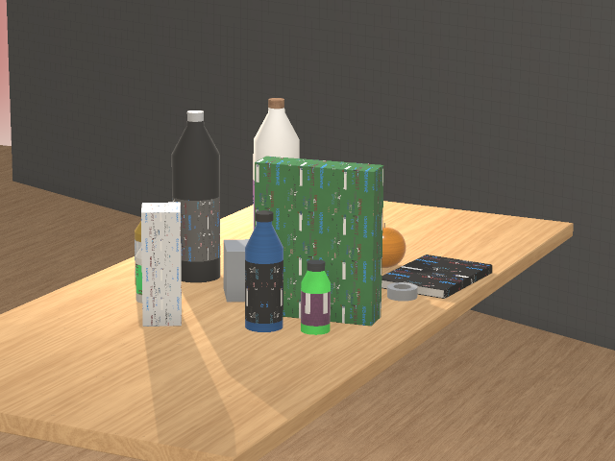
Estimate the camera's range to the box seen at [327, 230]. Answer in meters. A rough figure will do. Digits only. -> 2.9
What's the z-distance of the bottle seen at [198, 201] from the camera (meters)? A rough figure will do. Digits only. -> 3.1
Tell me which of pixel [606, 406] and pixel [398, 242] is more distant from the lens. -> pixel [606, 406]
